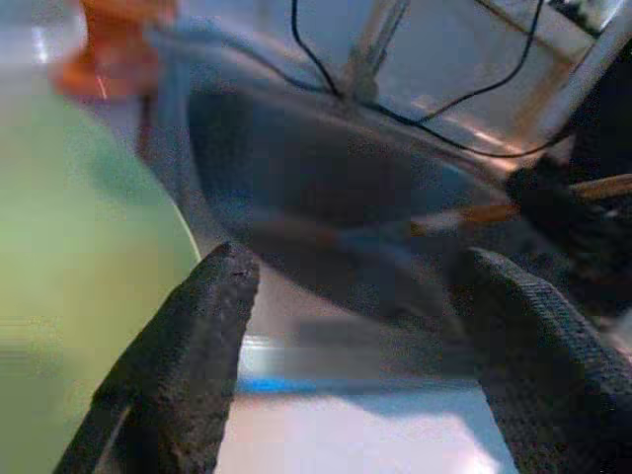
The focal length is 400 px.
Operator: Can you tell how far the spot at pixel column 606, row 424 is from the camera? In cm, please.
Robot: 6 cm.
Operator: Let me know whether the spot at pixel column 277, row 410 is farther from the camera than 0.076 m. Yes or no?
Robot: Yes.
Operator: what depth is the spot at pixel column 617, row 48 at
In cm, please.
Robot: 53 cm.
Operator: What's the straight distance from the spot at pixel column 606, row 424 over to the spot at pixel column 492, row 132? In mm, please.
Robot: 701 mm.
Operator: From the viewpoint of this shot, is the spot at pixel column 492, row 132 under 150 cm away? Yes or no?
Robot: Yes.
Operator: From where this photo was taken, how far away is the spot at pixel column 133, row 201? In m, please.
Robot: 0.16 m.
